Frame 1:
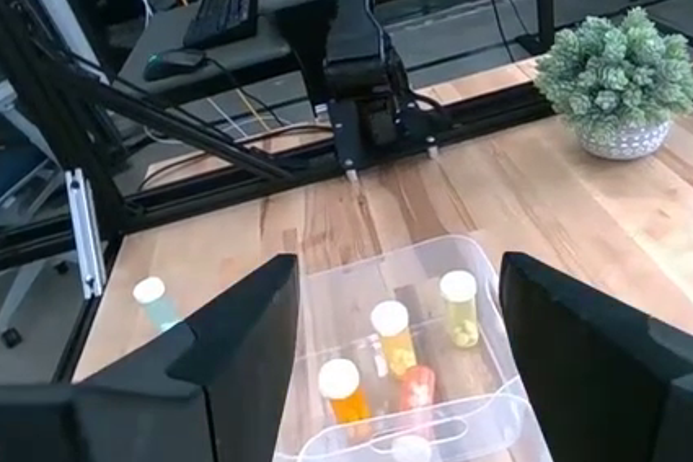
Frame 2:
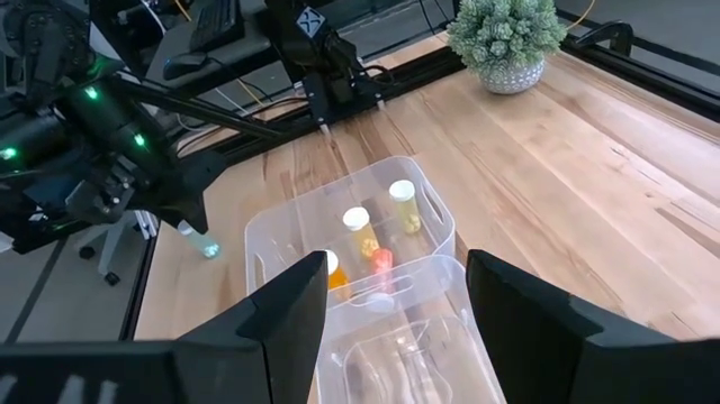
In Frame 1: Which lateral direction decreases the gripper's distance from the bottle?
right
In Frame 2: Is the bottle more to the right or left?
left
